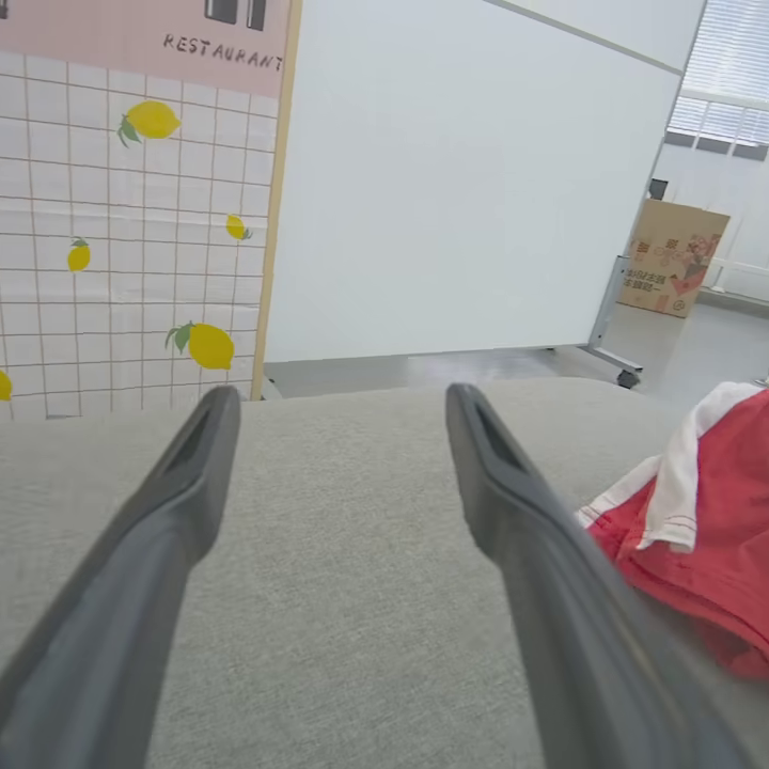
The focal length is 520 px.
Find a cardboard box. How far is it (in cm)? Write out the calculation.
Pixel: (680, 231)
Edges: (659, 311), (685, 206)
Apparent size = sqrt((685 - 659)**2 + (311 - 206)**2) = 108 px
True size ~ 48.9 cm
Distance from the camera = focal length * true size / apparent size = 520 * 48.9 / 108 = 235.4 cm
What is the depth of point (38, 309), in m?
0.769
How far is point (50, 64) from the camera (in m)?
0.654
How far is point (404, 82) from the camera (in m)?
1.004
